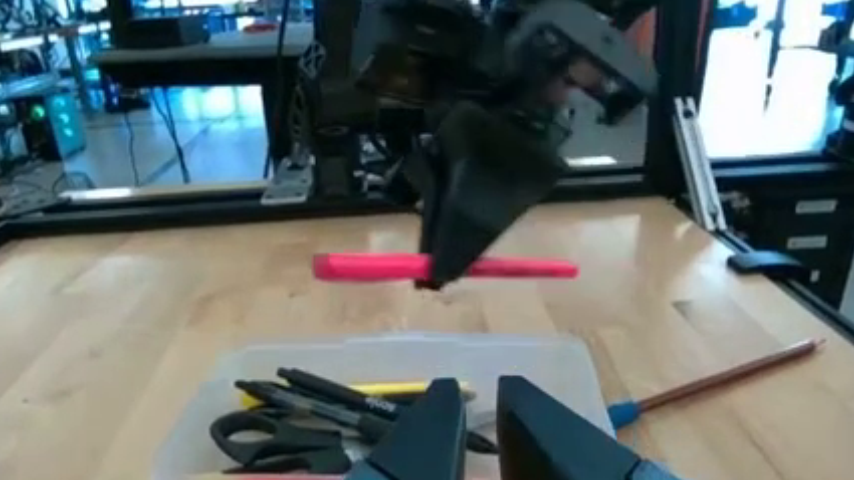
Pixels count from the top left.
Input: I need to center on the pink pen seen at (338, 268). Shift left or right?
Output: left
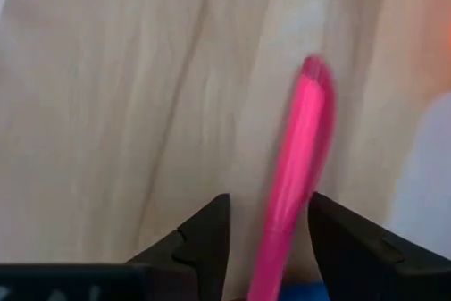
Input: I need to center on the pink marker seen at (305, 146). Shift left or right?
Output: right
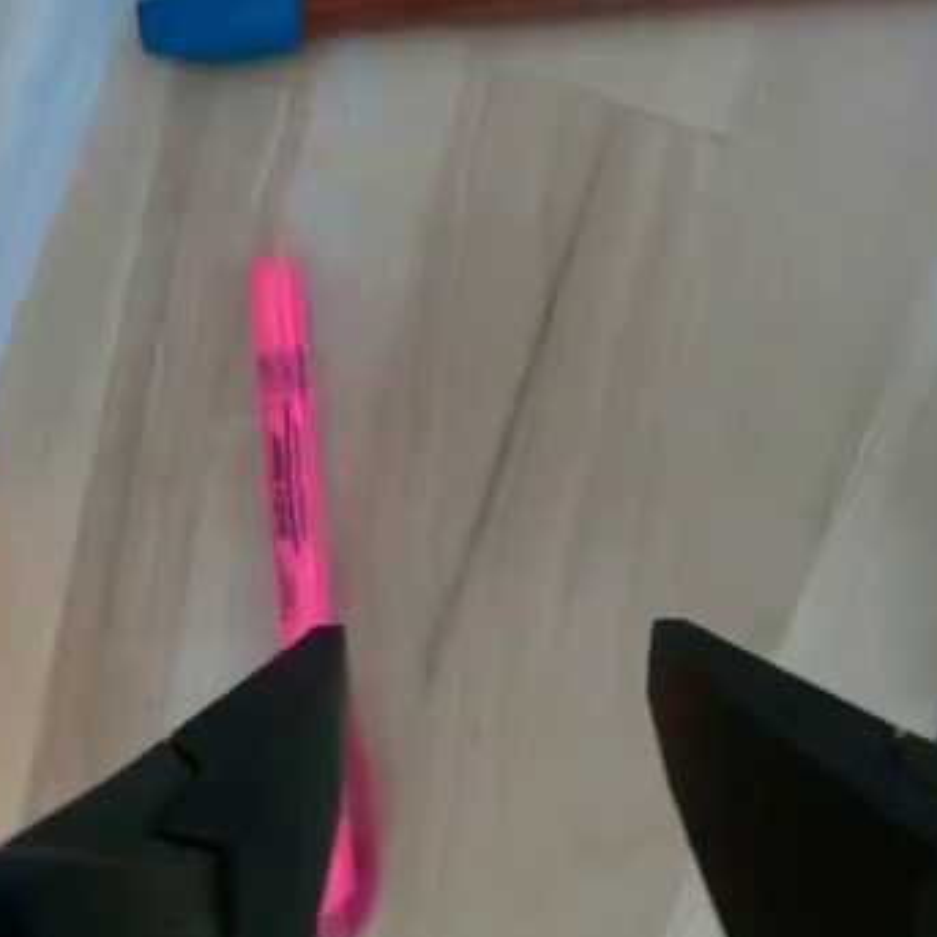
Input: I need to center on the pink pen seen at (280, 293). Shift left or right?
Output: left
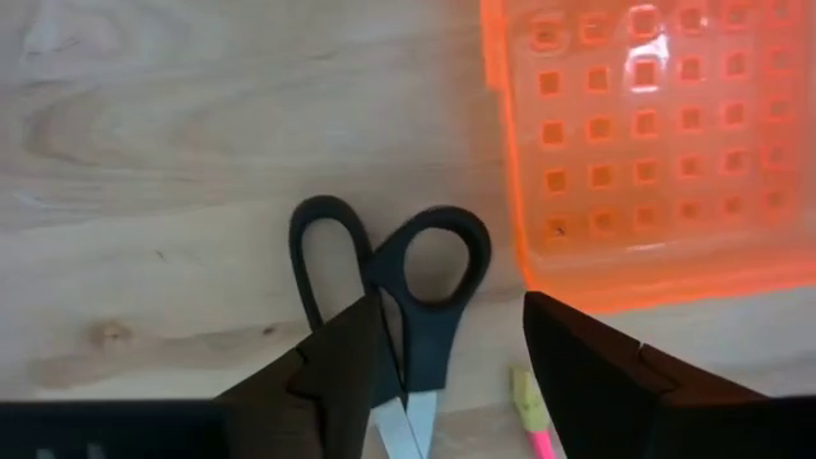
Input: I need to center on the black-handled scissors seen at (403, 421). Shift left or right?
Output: left
